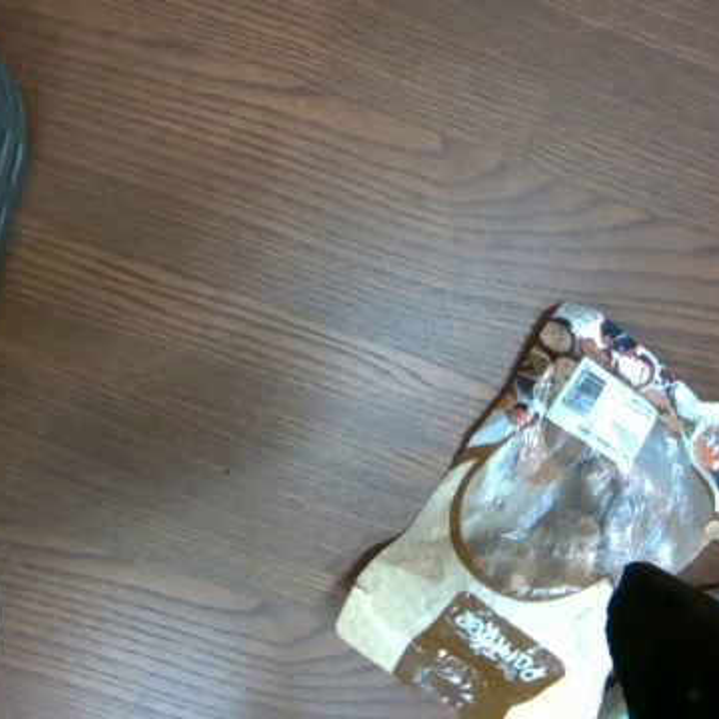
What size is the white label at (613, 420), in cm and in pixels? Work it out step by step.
Real span ≈ 5.0 cm
Opposite edges: (564, 385), (644, 442)
Apparent span = √((644 − 564)² + (442 − 385)²) = 98 px
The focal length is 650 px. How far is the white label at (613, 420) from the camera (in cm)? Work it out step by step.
Distance from the camera = focal length × real span ÷ apparent span = 650 × 5.0 ÷ 98 = 33.2 cm
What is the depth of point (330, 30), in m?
0.360
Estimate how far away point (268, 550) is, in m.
0.374
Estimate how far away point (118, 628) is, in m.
0.373
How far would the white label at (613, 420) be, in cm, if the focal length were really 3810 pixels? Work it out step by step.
Distance from the camera = focal length × real span ÷ apparent span = 3810 × 5.0 ÷ 98 = 194.4 cm
